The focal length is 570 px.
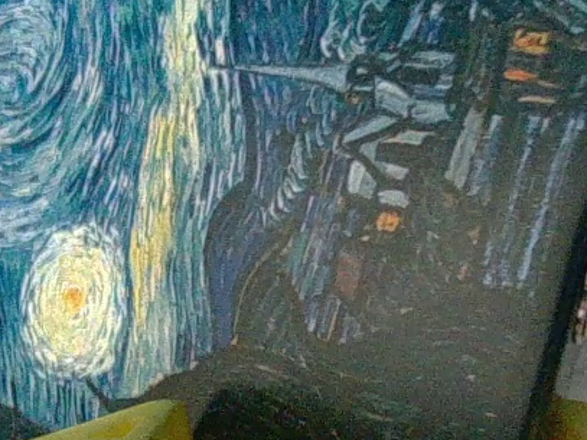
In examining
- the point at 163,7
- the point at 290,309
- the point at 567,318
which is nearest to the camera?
the point at 567,318

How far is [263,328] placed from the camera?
0.291 ft

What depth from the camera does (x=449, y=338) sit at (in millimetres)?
72

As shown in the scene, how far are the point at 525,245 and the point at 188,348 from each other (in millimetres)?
58

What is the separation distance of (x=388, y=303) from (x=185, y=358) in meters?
0.039

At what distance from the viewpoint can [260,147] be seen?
0.302 ft

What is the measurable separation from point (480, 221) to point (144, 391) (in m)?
0.066

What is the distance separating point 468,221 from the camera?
0.236ft

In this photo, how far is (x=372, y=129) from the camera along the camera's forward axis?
8.1 centimetres

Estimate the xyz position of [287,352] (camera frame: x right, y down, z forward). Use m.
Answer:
(-0.001, 0.020, 0.086)

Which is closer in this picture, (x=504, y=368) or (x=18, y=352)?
(x=504, y=368)

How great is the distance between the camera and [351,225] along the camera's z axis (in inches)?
3.22

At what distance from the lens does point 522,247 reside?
2.69 inches

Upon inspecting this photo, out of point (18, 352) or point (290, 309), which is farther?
point (18, 352)

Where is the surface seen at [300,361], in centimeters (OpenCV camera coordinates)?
(0.1, 2.1, 8.4)

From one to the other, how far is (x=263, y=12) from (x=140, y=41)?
30mm

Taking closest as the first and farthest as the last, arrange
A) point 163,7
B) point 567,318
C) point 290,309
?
1. point 567,318
2. point 290,309
3. point 163,7

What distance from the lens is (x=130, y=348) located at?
0.105 metres

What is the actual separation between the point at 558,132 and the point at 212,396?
0.216 feet

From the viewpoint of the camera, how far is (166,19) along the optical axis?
0.109m

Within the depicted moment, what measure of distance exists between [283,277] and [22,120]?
79 millimetres

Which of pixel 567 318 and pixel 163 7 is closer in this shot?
pixel 567 318

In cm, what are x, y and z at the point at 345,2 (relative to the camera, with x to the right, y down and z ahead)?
(0.8, -3.3, 8.6)
